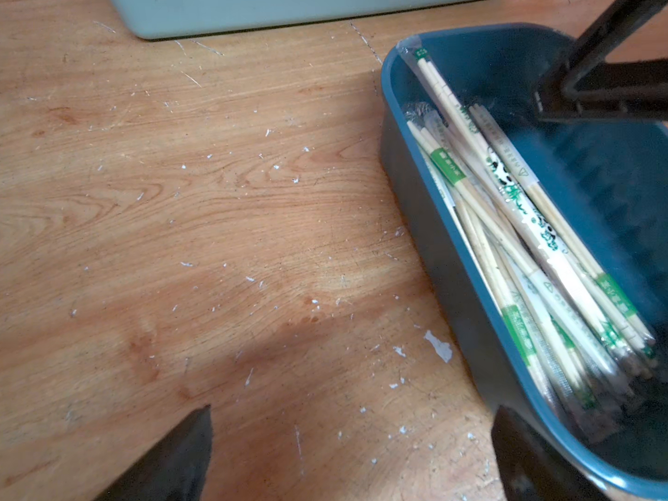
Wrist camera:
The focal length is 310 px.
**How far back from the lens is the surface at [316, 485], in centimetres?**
15.3cm

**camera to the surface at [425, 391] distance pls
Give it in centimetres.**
17.2cm

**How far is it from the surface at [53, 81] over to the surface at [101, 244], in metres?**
0.146m

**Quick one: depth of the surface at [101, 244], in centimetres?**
19.6cm

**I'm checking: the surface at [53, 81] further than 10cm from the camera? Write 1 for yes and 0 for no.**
1

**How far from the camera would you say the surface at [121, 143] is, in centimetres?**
22.6cm

